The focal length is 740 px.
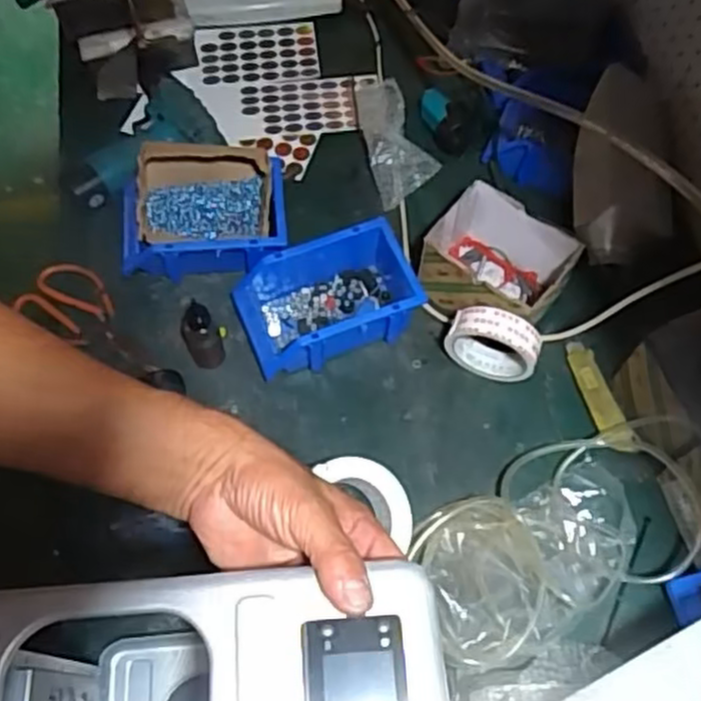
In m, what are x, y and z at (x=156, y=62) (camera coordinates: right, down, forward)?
(-0.252, -0.374, 0.962)

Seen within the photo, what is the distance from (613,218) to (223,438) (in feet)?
1.794

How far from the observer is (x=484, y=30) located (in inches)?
37.54

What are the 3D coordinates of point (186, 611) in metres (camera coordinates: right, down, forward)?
(-0.086, 0.138, 0.391)

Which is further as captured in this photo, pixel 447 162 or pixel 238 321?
pixel 447 162

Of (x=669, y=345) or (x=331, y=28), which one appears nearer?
(x=669, y=345)

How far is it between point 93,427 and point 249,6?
2.533ft

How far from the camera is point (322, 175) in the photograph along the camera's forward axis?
37.11 inches

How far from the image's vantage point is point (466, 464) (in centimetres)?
76.0

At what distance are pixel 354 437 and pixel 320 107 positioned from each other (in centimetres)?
46.4

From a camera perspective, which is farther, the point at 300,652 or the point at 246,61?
the point at 246,61

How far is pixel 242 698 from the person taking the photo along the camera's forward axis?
377 millimetres

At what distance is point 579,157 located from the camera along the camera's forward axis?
81.6 centimetres

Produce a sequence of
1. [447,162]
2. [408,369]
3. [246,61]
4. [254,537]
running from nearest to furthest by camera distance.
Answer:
1. [254,537]
2. [408,369]
3. [447,162]
4. [246,61]

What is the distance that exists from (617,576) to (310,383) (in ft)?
1.178

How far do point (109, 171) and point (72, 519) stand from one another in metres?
0.402

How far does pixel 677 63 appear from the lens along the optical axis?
865 mm

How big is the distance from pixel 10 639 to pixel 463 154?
73.5cm

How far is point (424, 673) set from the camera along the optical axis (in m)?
0.387

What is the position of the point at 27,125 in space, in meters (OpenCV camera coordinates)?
(-0.785, -0.546, 1.798)

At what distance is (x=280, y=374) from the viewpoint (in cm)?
79.1

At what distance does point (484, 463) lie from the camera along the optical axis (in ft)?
2.481

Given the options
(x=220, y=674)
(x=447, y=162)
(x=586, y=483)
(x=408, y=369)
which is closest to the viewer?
(x=220, y=674)
